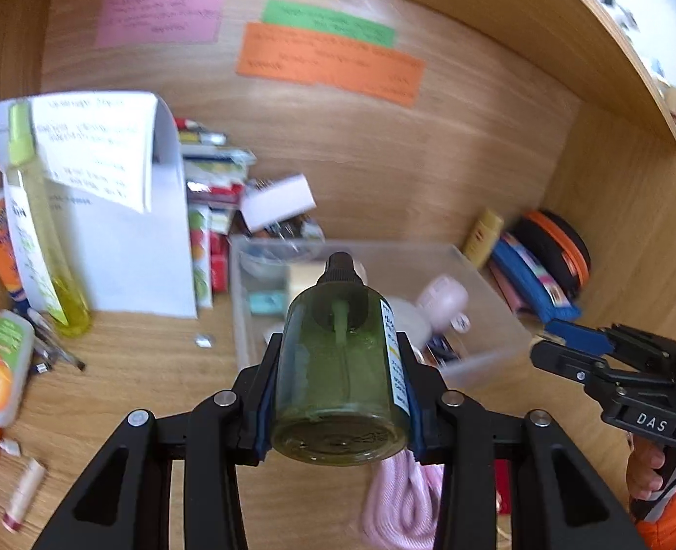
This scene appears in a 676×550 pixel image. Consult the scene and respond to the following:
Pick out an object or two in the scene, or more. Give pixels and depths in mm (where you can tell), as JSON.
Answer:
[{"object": "clear plastic bin", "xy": [482, 369]}, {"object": "pink rope coil", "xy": [404, 503]}, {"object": "green spray bottle", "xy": [339, 375], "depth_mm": 76}]

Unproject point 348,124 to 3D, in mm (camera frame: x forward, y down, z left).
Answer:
(320, -174, -12)

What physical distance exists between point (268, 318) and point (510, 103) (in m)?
0.433

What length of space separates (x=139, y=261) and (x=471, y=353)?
35.3 cm

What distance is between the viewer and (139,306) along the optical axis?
0.253 m

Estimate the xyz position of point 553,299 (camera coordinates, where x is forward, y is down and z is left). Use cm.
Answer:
(34.0, 3.6, -29.8)

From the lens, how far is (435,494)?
171mm

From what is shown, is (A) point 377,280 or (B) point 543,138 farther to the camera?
(B) point 543,138

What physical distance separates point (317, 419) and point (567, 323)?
0.674 feet

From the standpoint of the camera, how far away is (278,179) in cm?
34.3

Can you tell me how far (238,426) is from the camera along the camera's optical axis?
70mm

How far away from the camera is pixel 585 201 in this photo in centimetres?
36.1

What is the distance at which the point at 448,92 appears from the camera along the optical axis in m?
0.312

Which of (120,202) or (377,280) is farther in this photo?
(377,280)

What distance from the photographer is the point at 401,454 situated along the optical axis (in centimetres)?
19.0

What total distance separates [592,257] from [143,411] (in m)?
0.549

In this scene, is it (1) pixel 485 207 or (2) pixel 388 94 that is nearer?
(2) pixel 388 94

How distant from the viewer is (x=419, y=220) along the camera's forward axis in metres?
0.432
